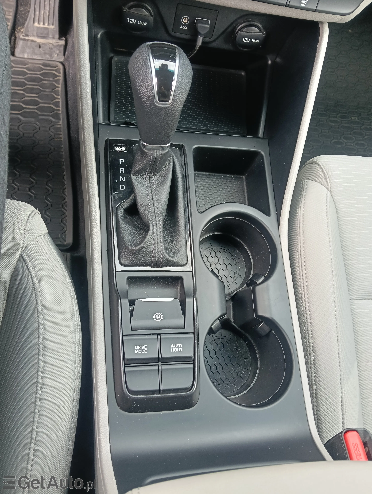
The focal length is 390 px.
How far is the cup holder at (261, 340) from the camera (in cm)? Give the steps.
Endpoints: (228, 214), (255, 406)
True span ≈ 21.0 cm
Span in pixels = √((255 - 228)² + (406 - 214)²) = 194 px
Distance = focal length × true span / span in pixels = 390 × 21.0 / 194 = 42.2 cm
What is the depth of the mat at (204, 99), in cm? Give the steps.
Endpoints: (110, 89), (245, 103)
True span ≈ 16.9 cm
Span in pixels = √((245 - 110)² + (103 - 89)²) = 136 px
Distance = focal length × true span / span in pixels = 390 × 16.9 / 136 = 48.5 cm
